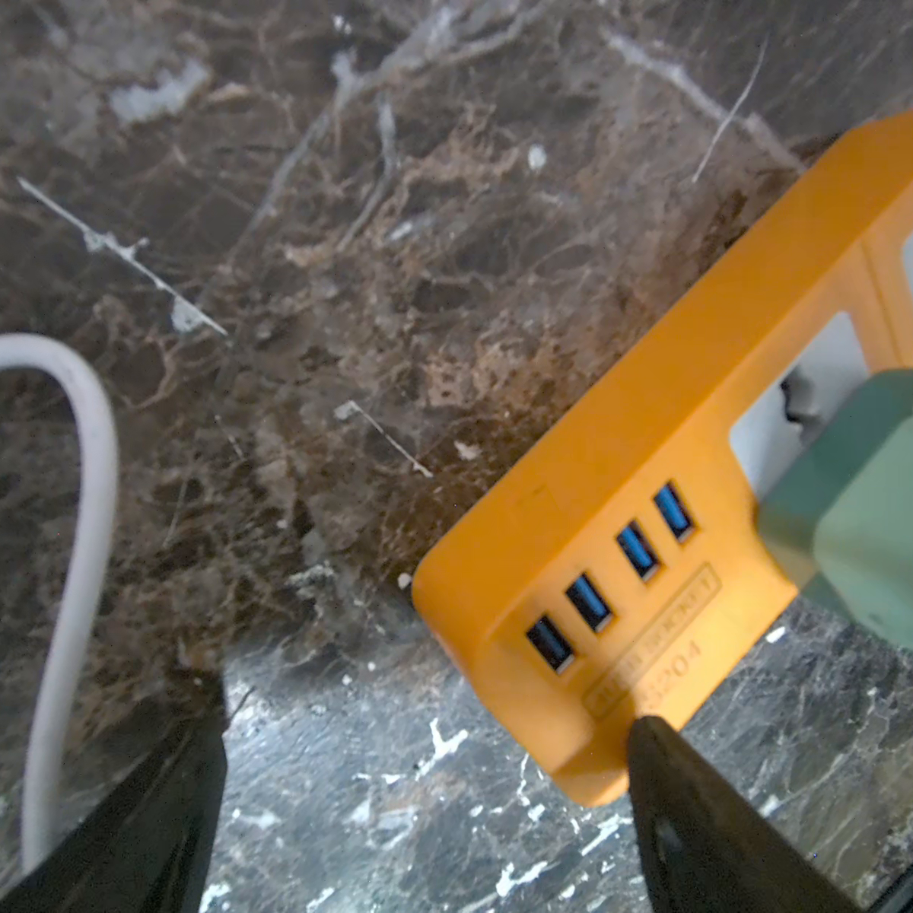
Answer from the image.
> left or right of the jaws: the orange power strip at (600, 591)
Right.
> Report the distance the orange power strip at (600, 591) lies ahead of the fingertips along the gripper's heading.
0.7 cm.
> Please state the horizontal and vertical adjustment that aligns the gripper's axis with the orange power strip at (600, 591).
3.2 cm right / 2.8 cm up.
